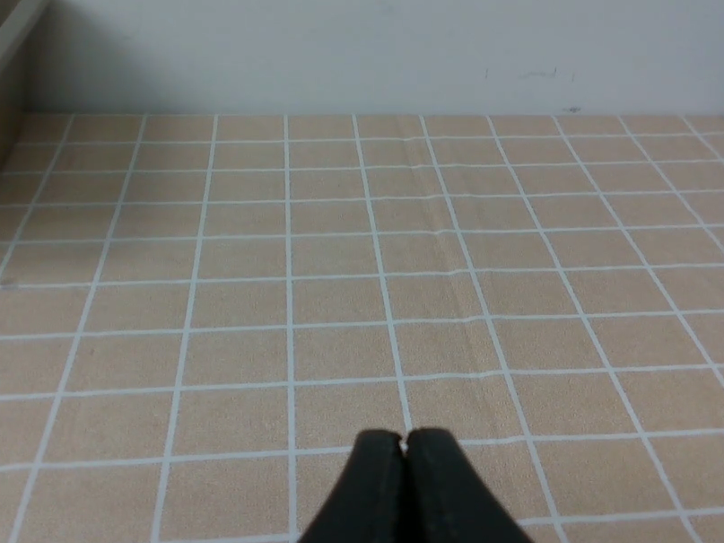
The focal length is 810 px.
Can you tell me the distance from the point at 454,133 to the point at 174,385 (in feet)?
0.972

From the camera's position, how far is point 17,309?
0.390 m

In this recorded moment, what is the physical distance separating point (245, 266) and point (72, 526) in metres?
0.169

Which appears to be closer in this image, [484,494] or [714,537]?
[484,494]

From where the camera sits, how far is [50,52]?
553 millimetres

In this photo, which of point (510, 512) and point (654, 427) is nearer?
point (510, 512)

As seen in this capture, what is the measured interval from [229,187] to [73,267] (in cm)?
11.1

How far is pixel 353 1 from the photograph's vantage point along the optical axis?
542 millimetres

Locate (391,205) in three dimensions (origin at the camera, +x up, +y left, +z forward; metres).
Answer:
(0.039, -0.018, 0.481)

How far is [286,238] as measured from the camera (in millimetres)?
449

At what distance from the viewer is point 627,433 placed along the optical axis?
1.099 feet

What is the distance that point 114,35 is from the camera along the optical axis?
0.549 metres

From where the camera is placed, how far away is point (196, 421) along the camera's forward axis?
1.095 feet

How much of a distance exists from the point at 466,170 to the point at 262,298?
184 millimetres

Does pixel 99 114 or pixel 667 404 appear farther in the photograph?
pixel 99 114

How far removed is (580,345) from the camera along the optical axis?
0.380 meters

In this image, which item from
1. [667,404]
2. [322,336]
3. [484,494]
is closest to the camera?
[484,494]

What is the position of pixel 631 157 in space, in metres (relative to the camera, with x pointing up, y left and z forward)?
(0.076, -0.180, 0.544)

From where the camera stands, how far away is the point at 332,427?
1.092 feet

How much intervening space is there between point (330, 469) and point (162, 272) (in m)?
0.156

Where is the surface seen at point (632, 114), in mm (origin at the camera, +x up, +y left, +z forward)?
(116, -200, 601)

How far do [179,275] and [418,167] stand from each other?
0.180 meters

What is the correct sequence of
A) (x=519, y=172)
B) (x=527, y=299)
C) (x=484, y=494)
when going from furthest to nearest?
1. (x=519, y=172)
2. (x=527, y=299)
3. (x=484, y=494)
